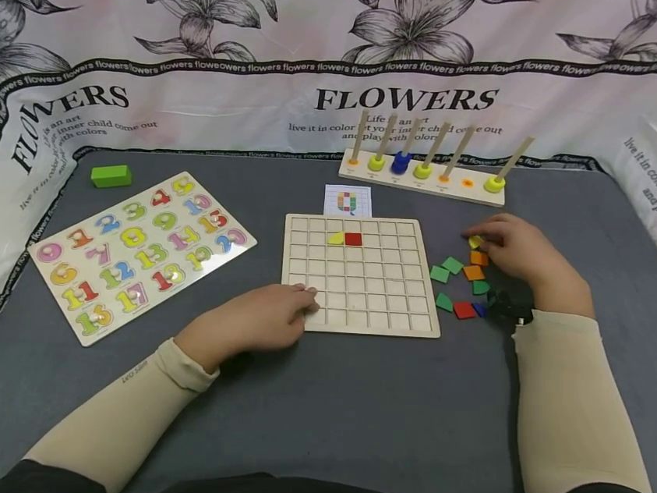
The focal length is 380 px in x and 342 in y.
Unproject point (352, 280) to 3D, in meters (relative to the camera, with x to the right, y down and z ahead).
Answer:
(0.035, 0.057, 0.588)

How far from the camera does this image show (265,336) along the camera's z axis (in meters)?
0.42

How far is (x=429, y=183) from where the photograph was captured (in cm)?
70.6

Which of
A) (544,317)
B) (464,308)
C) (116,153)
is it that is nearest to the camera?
(544,317)

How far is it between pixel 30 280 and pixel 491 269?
70.7 centimetres

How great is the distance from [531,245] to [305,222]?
322mm

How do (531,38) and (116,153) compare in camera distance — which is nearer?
(531,38)

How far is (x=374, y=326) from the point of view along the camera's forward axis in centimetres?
54.9

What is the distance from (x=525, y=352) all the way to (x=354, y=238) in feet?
0.92

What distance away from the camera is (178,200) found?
0.63 metres

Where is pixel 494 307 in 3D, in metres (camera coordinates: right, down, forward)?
(0.227, 0.092, 0.566)

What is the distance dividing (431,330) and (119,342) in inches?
17.22

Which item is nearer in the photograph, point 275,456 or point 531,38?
point 275,456

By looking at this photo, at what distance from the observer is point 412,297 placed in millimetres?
583

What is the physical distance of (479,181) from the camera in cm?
72.1

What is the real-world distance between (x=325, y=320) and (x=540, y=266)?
28.9 cm

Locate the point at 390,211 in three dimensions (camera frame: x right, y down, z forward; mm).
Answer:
(105, -67, 676)

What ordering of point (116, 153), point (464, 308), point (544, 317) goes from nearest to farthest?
point (544, 317), point (464, 308), point (116, 153)

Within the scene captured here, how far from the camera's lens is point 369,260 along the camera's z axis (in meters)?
0.61

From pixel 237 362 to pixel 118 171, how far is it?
0.43 meters

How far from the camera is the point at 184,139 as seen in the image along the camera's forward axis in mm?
690

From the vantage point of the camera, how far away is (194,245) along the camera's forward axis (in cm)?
58.9

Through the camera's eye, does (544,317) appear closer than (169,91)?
Yes
